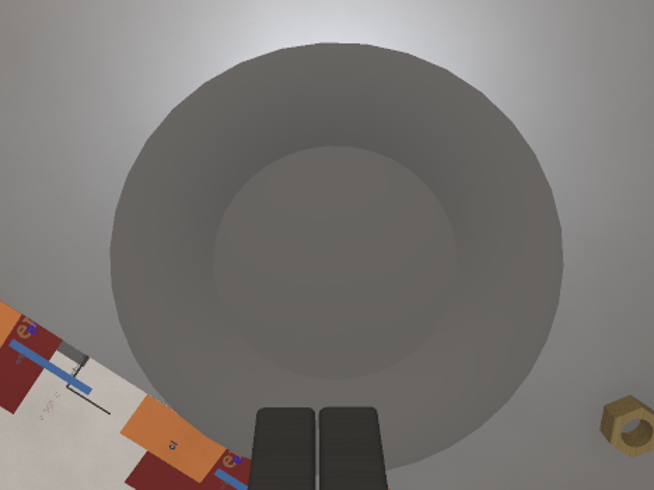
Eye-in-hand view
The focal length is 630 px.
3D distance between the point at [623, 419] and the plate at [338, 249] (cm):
13.0
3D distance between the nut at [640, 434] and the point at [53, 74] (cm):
26.6
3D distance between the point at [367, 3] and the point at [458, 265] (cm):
10.2
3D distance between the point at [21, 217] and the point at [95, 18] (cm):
8.1
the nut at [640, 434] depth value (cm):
25.9
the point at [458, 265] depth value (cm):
24.0
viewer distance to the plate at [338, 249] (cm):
23.9
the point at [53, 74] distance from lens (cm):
22.6
